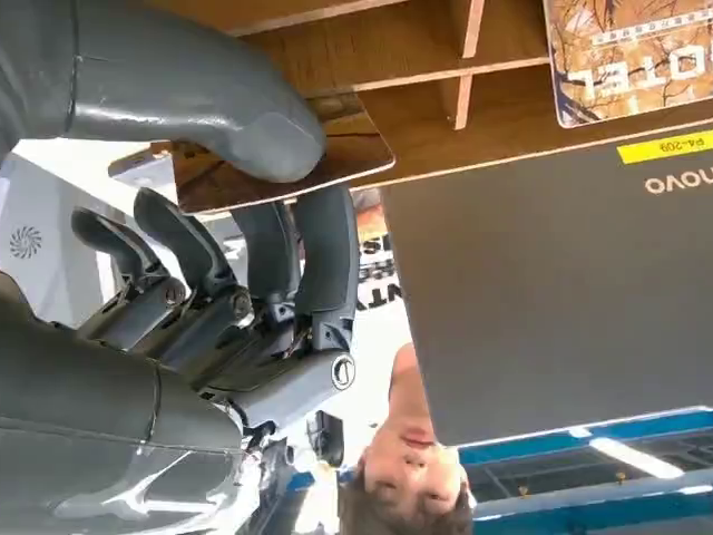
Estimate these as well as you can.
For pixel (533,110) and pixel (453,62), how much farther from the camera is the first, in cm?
3.0 cm
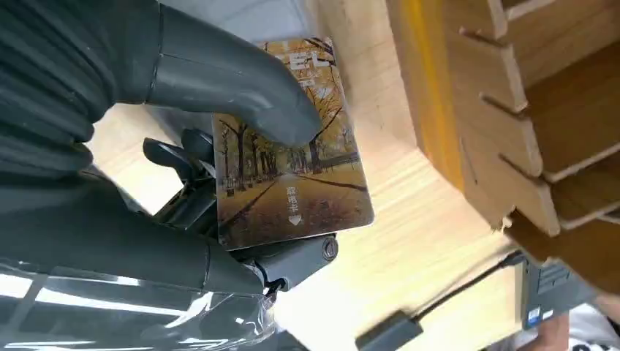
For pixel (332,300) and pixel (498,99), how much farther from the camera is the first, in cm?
20.8 cm
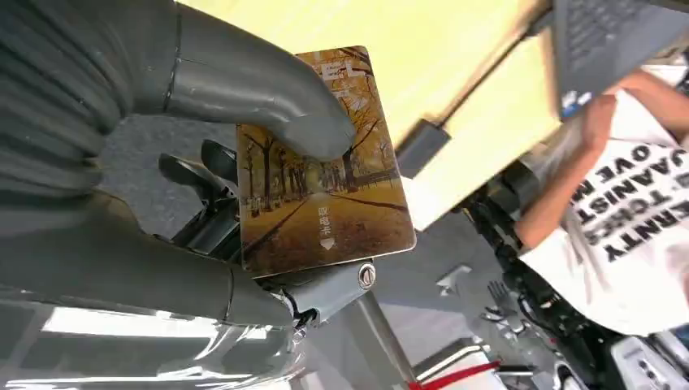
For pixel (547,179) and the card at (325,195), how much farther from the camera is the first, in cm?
73.2 cm
